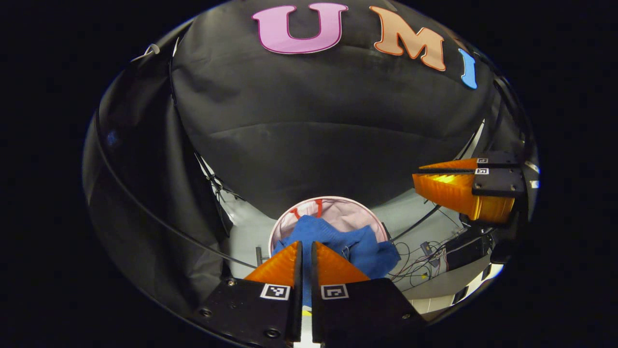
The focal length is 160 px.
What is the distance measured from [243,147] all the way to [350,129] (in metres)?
0.374

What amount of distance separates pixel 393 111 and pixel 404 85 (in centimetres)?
12.6

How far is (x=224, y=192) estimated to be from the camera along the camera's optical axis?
2.810 ft

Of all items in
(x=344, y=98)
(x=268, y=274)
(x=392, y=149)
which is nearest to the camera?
(x=268, y=274)

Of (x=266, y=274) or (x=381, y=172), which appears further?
(x=381, y=172)

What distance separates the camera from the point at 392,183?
674 mm

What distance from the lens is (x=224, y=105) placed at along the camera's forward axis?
40.3cm

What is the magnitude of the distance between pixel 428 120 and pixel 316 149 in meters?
0.490

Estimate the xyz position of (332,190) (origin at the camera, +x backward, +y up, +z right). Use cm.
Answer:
(-67.1, -7.3, 10.7)

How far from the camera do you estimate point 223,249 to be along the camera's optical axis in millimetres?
730

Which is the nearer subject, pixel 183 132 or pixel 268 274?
pixel 268 274

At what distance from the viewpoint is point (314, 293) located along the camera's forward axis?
6.7cm

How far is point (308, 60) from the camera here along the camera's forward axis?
1.104 feet

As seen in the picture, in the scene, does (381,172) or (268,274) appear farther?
(381,172)

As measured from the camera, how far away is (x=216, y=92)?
1.219 ft

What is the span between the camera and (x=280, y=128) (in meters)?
0.471

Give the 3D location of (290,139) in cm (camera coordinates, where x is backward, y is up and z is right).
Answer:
(-49.9, 13.7, -6.0)

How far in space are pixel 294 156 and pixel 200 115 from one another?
1.303ft

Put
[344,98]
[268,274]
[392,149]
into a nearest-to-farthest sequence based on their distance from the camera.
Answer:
[268,274], [344,98], [392,149]

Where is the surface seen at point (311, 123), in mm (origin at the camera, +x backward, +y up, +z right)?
(-468, 189, 8)

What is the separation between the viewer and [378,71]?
1.125ft

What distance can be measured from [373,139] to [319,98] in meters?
0.253

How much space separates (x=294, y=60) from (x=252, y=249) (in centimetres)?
99.2
